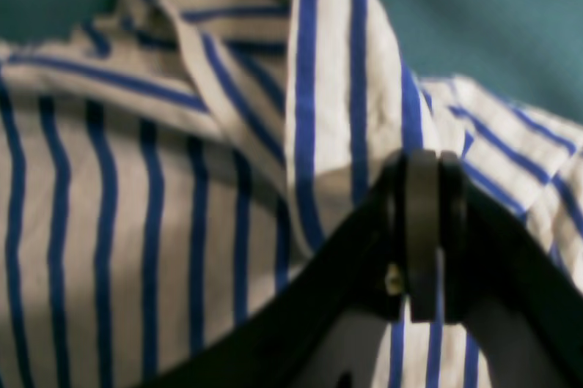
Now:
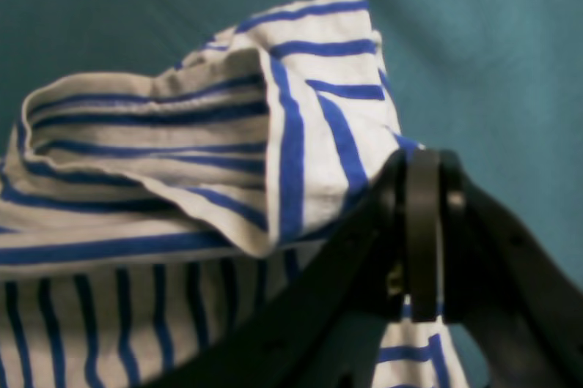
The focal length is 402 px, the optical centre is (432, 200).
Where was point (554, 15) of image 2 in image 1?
out of view
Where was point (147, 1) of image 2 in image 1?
hidden
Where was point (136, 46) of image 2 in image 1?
hidden
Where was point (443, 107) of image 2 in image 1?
out of view
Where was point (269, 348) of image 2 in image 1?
on the gripper
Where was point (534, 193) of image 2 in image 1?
out of view
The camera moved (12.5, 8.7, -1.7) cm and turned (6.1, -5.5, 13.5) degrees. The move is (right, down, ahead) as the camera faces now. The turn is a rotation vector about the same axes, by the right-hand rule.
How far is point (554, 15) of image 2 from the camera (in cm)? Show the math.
Match in image 1: out of view, so can't triangulate
Estimated depth ≈ 20.4 cm
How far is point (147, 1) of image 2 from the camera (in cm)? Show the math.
Match in image 1: hidden, so can't triangulate
Estimated depth ≈ 20.4 cm
